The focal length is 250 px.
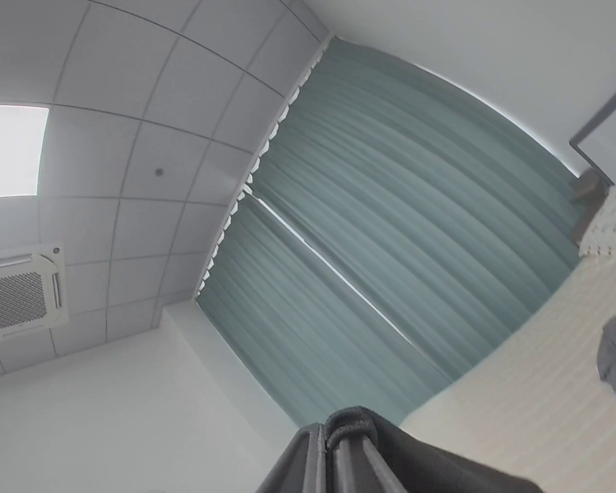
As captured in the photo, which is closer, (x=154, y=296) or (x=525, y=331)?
(x=525, y=331)

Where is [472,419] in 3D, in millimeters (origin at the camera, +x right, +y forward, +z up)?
(725, 797, -726)

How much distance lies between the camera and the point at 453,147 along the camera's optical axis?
62.93 inches

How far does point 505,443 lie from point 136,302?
125.88 inches

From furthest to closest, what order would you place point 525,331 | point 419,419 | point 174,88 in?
point 174,88, point 419,419, point 525,331

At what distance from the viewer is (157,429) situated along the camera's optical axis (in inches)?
74.11

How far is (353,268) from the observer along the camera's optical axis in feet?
6.572

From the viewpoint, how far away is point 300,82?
2234 mm

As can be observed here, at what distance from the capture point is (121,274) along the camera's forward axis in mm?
2107

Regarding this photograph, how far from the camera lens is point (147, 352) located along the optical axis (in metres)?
2.533

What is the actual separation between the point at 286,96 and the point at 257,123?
0.383m

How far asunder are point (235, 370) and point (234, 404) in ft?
1.352

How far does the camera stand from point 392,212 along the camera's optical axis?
1.832m

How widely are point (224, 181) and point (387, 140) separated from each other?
5.042 feet

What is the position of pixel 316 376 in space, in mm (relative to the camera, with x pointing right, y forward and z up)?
(75, 2201, -1236)

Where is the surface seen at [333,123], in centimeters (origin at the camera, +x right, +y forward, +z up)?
(20.5, 208.0, 104.5)

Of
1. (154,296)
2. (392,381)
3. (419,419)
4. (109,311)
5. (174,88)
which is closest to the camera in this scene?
(419,419)

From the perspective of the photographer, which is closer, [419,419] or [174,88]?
[419,419]

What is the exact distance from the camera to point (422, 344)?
5.550 ft

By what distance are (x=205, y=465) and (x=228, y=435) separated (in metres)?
0.411

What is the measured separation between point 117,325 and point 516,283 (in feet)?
12.320

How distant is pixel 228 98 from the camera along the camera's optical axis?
1.894 metres

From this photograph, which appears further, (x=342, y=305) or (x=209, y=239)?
(x=209, y=239)
